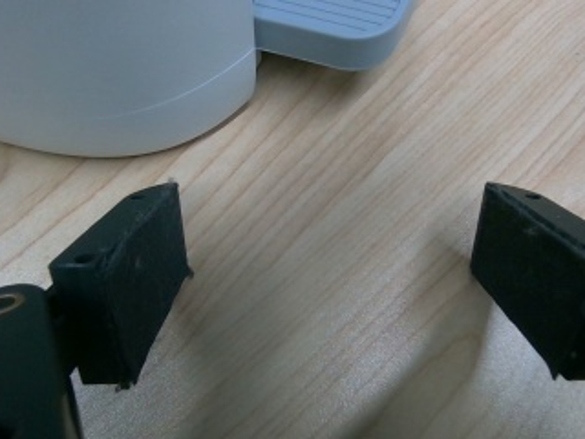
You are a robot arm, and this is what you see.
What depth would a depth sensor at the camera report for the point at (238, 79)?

~106 millimeters

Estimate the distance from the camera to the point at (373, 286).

~100 millimeters

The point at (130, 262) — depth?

~71 millimeters

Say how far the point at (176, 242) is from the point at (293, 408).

~46 millimeters

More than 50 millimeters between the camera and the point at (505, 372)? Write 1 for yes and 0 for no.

1

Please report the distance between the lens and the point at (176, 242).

~90 millimeters

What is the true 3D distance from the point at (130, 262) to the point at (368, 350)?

~57 millimeters

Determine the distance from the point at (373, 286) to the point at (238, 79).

~65 millimeters

